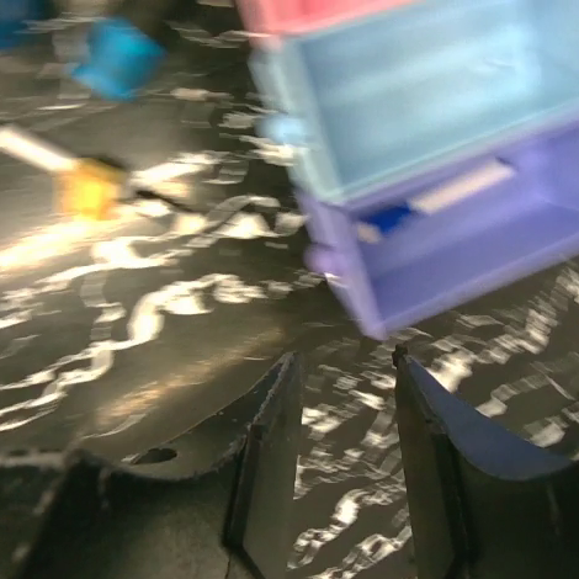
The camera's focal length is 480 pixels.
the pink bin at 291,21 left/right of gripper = left
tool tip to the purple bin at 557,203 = 248 mm
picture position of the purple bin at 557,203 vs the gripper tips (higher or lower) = higher
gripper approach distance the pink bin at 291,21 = 136 mm
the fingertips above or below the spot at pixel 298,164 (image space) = below
